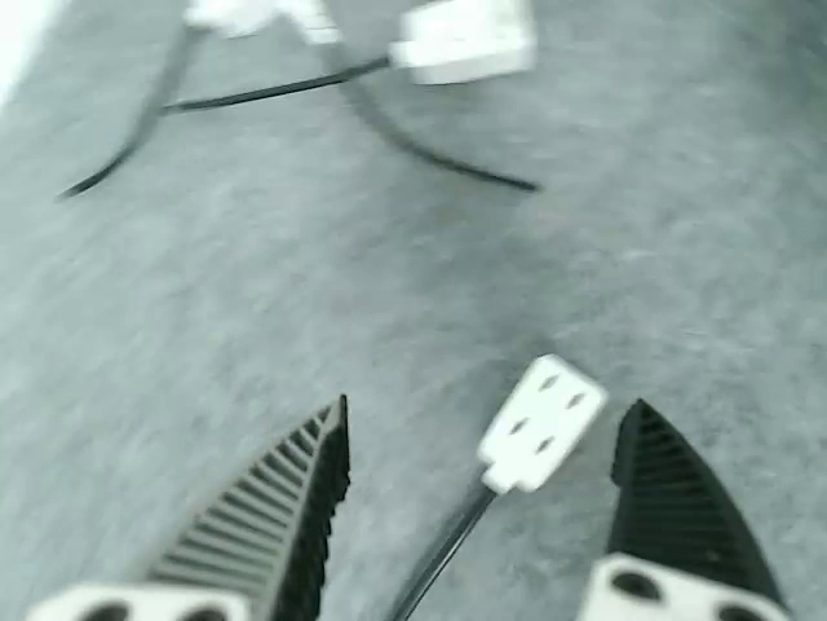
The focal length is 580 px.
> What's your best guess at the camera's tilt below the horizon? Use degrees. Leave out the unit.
73
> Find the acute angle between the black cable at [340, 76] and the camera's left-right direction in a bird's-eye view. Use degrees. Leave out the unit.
8
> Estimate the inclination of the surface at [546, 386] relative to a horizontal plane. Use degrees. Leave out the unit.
19
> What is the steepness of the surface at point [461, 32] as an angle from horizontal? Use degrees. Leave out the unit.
9
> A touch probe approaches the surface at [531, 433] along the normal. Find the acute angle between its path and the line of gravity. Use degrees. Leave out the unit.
4
